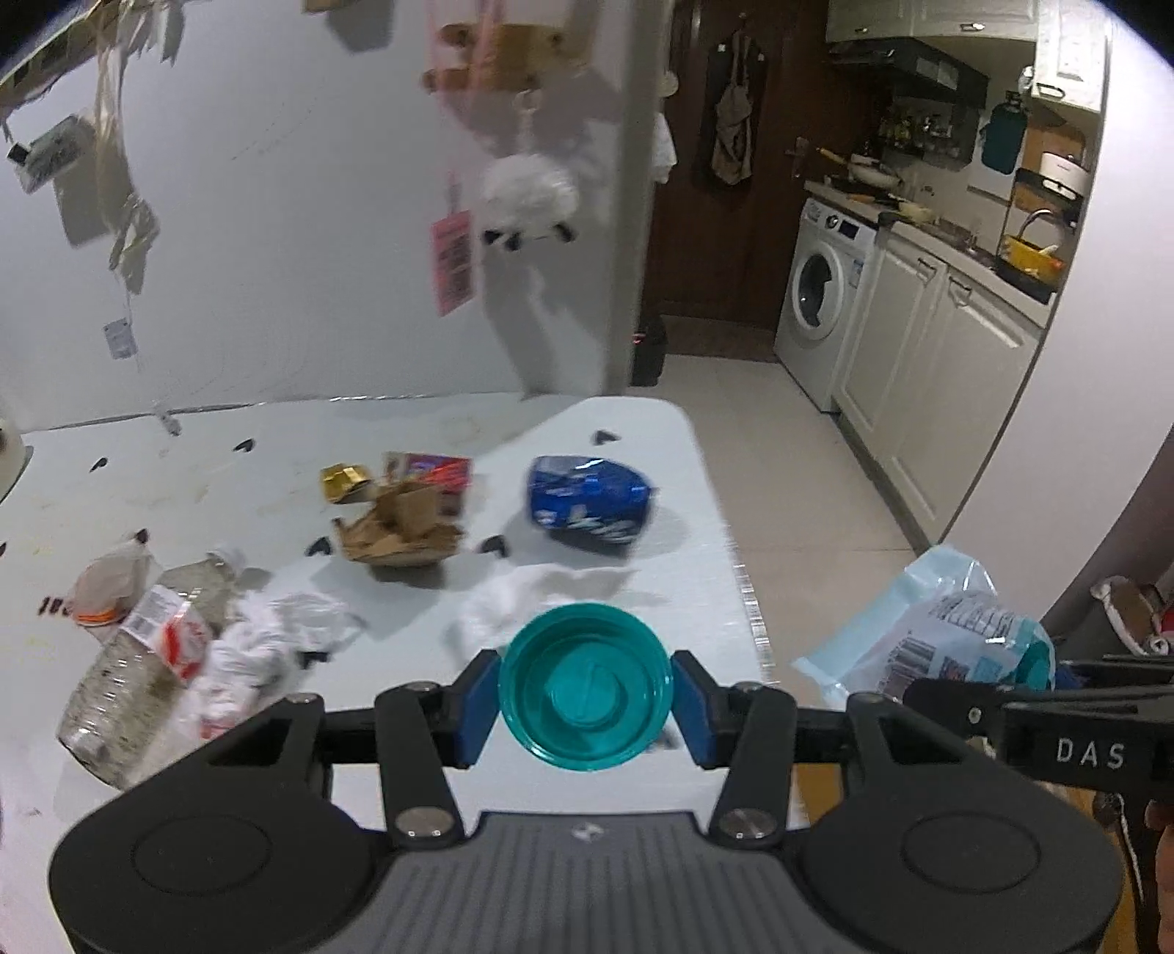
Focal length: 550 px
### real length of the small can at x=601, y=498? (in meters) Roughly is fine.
approximately 0.10 m

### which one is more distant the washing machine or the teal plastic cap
the washing machine

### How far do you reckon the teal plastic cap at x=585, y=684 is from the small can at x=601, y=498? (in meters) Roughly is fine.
approximately 0.30 m

